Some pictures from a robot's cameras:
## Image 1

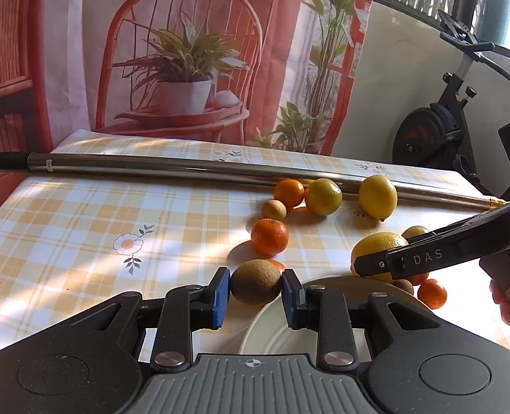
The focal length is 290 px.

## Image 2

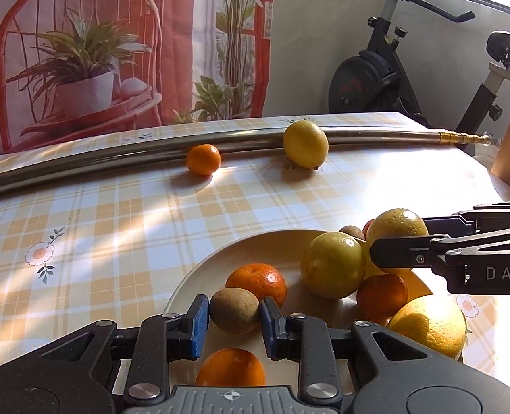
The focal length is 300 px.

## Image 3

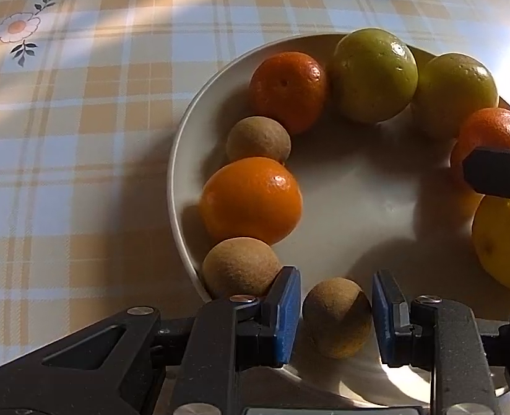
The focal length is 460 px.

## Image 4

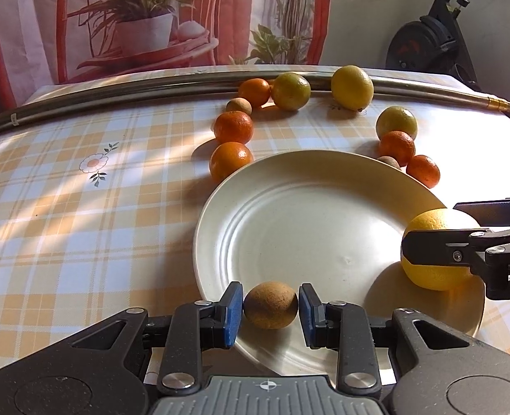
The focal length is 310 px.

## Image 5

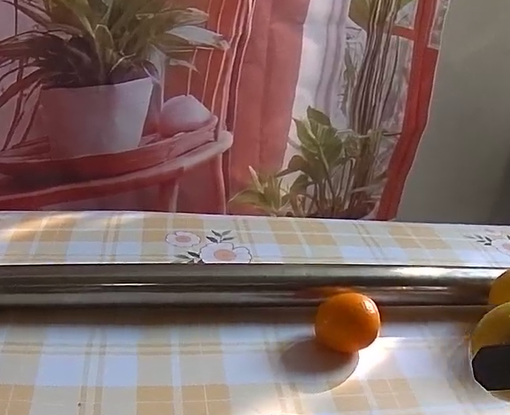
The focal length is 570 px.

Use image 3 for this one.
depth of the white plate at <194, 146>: 0.20 meters.
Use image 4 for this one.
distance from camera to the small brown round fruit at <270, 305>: 0.14 meters.
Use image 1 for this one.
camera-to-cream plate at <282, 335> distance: 0.20 meters.
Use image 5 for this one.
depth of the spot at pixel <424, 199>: 1.55 meters.
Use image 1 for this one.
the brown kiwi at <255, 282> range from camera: 0.14 meters.
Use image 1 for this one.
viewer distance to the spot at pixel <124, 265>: 0.24 meters.
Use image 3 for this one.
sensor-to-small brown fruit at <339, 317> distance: 0.14 meters.
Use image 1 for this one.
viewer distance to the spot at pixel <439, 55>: 1.20 meters.
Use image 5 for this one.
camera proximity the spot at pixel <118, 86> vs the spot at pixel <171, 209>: The spot at pixel <118, 86>.
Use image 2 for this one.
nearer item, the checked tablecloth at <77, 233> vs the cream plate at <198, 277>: The cream plate.
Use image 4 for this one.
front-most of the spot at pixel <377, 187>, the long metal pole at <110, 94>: The spot at pixel <377, 187>.
